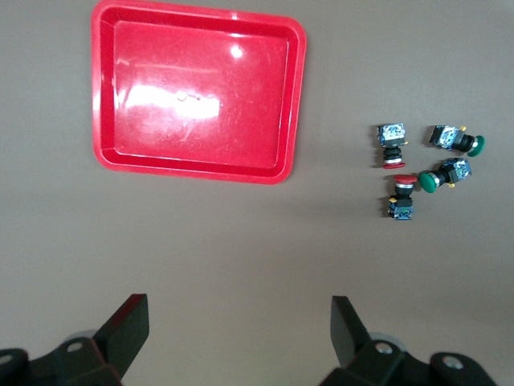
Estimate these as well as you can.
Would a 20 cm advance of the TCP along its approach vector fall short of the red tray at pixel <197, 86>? yes
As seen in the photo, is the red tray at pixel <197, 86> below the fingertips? No.
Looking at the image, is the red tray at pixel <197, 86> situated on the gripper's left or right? Left, that's it.
